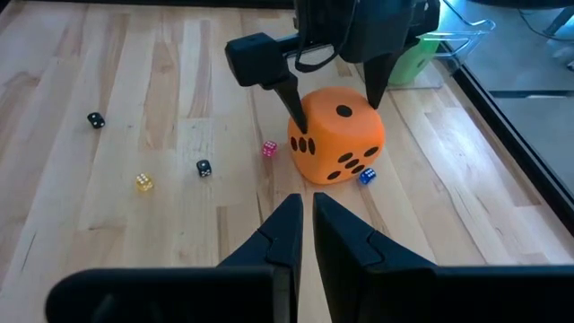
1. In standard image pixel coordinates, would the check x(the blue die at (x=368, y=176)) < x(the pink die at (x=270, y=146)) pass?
No
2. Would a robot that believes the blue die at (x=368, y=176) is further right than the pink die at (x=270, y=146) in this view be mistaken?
No
